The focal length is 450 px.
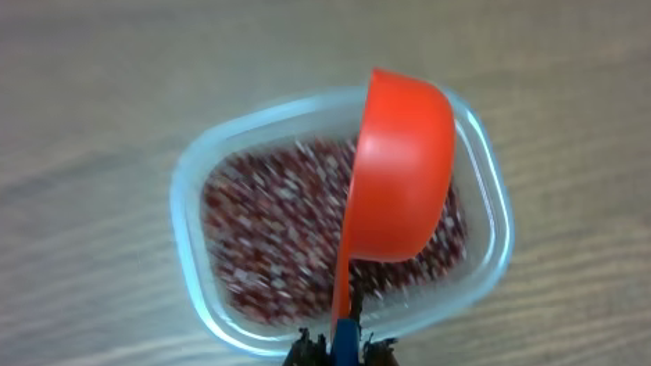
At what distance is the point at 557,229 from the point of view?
0.951 feet

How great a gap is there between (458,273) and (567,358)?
0.117 m

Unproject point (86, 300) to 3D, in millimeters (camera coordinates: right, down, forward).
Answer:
(-140, 70, 272)

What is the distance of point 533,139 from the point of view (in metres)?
0.301

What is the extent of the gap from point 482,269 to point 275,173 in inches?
4.68

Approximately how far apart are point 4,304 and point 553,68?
382 mm

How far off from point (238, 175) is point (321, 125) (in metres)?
0.051

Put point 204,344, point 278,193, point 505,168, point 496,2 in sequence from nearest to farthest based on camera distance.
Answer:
point 278,193 → point 204,344 → point 505,168 → point 496,2

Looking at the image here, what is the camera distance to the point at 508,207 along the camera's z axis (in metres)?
0.215

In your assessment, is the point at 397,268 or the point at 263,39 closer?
the point at 397,268

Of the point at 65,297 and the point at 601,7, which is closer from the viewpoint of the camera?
the point at 65,297

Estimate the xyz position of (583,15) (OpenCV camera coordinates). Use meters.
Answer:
(0.190, -0.123, 0.321)

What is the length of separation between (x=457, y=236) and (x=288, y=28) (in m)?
0.179

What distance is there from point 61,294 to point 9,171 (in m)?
0.083

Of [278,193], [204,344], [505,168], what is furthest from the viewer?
[505,168]

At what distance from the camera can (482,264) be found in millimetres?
218

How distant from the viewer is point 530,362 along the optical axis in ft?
0.895

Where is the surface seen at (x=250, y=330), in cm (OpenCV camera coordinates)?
(-3.4, 6.8, 20.6)

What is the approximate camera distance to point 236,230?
0.237 meters

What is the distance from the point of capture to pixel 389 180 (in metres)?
0.128

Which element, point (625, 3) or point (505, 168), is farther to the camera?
point (625, 3)

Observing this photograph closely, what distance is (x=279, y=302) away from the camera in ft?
0.783

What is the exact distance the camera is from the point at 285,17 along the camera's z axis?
312mm
